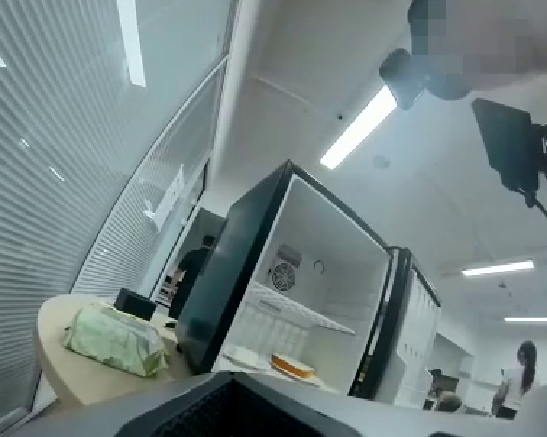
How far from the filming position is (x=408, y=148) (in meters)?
2.81

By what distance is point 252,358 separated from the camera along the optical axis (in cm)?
41.5

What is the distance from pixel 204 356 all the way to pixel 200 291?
240 mm

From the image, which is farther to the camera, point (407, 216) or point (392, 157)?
point (407, 216)

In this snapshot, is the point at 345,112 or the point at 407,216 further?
the point at 407,216

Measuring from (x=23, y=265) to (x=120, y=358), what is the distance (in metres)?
0.53

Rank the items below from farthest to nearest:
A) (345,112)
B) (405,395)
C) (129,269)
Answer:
(345,112), (129,269), (405,395)

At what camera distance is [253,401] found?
0.07 m

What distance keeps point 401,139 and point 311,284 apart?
9.410ft

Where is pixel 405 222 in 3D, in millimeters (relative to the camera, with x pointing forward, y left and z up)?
(3697, -2301, 10)

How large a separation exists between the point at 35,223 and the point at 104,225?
1.349 ft

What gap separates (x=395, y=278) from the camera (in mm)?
572

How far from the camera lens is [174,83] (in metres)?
0.97

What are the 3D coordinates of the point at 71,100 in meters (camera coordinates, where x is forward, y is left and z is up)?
(0.421, 0.508, 0.354)

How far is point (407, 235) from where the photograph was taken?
388.6 cm

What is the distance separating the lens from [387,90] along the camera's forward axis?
173.0 cm

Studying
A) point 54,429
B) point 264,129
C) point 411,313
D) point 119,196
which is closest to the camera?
point 54,429

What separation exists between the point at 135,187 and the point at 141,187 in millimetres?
77

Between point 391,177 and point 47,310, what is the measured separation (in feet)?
12.37

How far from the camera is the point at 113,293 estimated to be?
1122mm

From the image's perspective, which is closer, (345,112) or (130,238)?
(130,238)

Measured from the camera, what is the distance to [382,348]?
0.48m

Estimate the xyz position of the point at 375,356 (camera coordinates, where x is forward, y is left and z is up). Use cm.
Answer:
(47.1, -27.3, -33.0)
